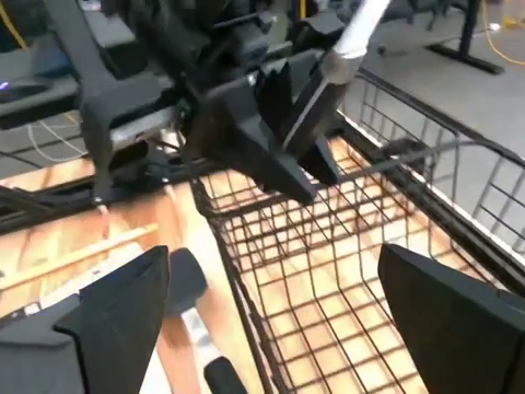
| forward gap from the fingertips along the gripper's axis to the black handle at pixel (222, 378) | 14.5 centimetres |
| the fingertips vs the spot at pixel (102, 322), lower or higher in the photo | higher |
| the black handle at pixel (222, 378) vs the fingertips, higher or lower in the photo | lower |
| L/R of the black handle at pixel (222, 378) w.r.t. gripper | left |
